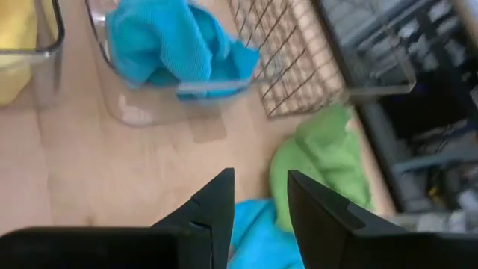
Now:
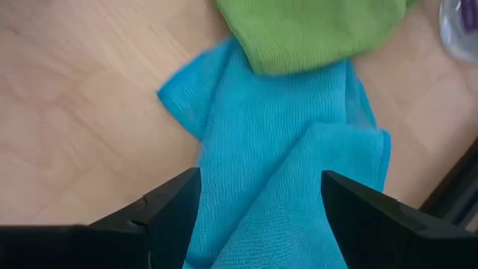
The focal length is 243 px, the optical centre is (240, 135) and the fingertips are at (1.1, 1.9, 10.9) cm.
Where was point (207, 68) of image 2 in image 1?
[251, 209]
